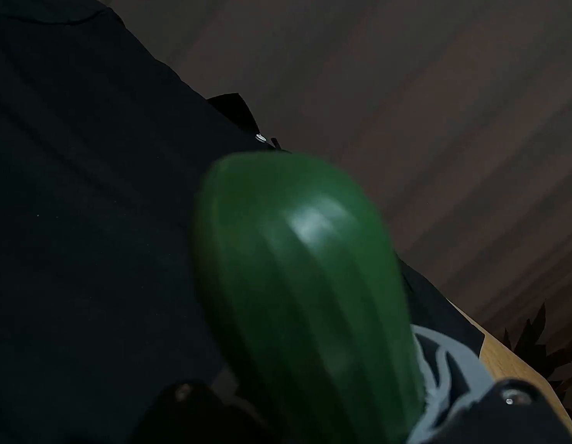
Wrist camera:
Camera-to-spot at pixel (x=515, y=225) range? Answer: Estimated at 106.0 cm.
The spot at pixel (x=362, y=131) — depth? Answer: Close to 100.1 cm.
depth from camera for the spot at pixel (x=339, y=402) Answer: 6.6 cm from the camera.
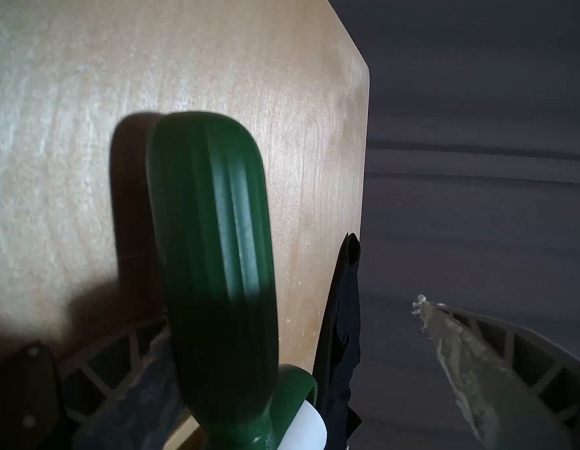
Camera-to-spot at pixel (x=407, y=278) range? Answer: Estimated at 97.5 cm.
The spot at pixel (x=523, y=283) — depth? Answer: Close to 83.1 cm.
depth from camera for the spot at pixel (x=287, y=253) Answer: 19.5 cm from the camera.
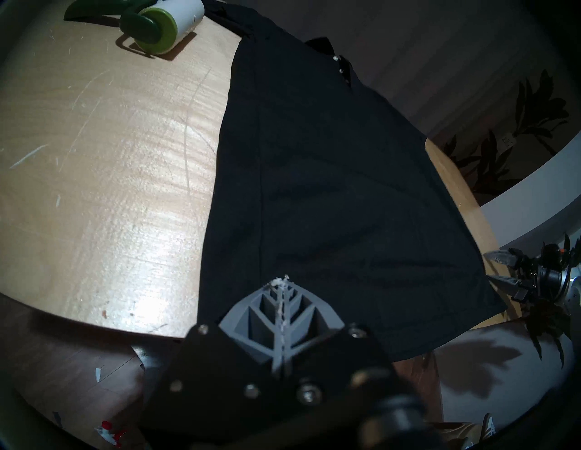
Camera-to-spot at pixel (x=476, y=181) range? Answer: Estimated at 118.4 cm.
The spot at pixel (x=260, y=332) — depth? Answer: Close to 8.5 cm.
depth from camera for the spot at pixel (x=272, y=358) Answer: 6.8 cm from the camera.
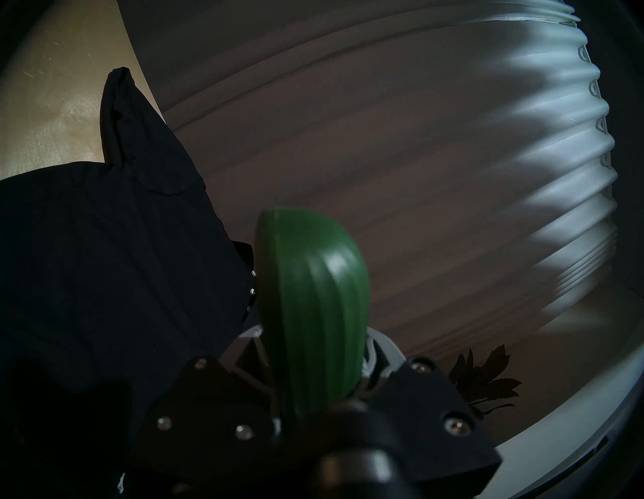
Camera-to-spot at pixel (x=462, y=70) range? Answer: Estimated at 86.2 cm.
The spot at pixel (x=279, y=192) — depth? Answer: Close to 98.7 cm.
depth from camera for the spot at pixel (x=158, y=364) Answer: 17.1 cm from the camera.
